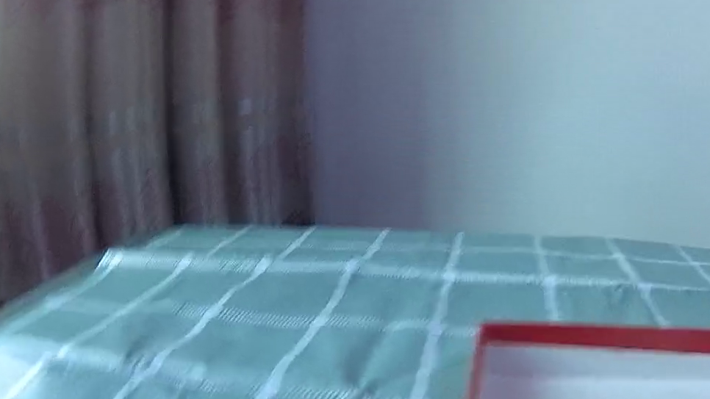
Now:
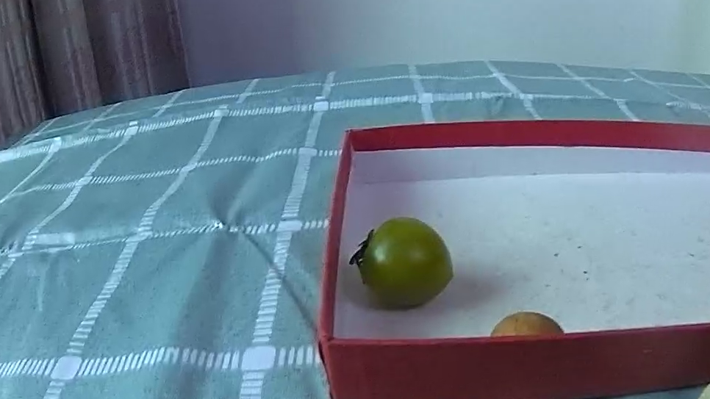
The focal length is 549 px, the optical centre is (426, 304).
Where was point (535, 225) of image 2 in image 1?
out of view
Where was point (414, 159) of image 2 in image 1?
[540, 357]
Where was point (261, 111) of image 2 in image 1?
[390, 272]
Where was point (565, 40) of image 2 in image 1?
[679, 210]
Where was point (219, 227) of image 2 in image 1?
[349, 397]
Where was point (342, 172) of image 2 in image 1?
[476, 371]
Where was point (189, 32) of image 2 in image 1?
[318, 160]
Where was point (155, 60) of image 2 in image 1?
[282, 183]
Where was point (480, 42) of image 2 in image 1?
[598, 207]
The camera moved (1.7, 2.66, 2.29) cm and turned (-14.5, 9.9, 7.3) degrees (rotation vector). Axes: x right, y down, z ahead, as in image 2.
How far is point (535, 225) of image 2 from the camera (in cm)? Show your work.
In image 1: out of view, so can't triangulate
Depth ≈ 27.8 cm
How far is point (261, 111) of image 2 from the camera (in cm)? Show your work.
In image 1: (390, 272)
Lens distortion: too large to triangulate
Depth ≈ 45.4 cm
